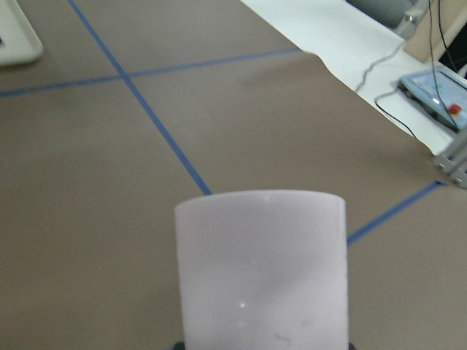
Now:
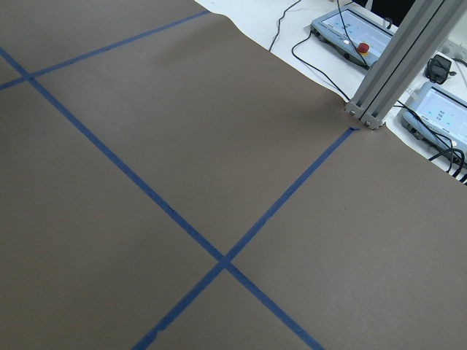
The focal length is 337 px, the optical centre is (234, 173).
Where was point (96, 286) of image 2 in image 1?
[141, 280]
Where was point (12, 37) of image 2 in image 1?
[119, 42]
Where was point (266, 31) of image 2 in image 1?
[352, 79]
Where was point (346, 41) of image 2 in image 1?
[436, 101]
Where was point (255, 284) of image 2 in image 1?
hidden
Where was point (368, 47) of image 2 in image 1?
[460, 109]
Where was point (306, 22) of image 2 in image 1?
[393, 77]
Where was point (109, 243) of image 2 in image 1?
[162, 240]
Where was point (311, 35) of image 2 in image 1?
[398, 90]
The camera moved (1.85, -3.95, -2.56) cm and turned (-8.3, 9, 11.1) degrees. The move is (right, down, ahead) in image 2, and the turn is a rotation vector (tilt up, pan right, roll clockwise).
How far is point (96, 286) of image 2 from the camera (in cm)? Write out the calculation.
Same point in image 1: (141, 280)
Lens distortion: small
With the camera's turn undone = (141, 280) rotated by (8.3, -9, -11.1) degrees = (105, 254)
Disparity in y = 254 - 286 = -32 px
Pixels from centre = 254 - 173 = 81 px
Depth = (focal length * move down - pixels from centre * move ahead) / disparity = (337 * (-3.95) - 81 * (-2.56)) / (-32) = (-1331.15 - (-207.36)) / (-32) = -1123.79 / (-32) = 35.1 cm
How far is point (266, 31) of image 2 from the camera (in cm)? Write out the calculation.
Same point in image 1: (352, 79)
Lens distortion: small
With the camera's turn undone = (352, 79) rotated by (8.3, -9, -11.1) degrees = (275, 12)
Disparity in y = 12 - 31 = -19 px
Pixels from centre = 12 - 173 = -161 px
Depth = (focal length * move down - pixels from centre * move ahead) / disparity = (337 * (-3.95) - (-161) * (-2.56)) / (-19) = (-1331.15 - 412.16) / (-19) = -1743.31 / (-19) = 91.8 cm
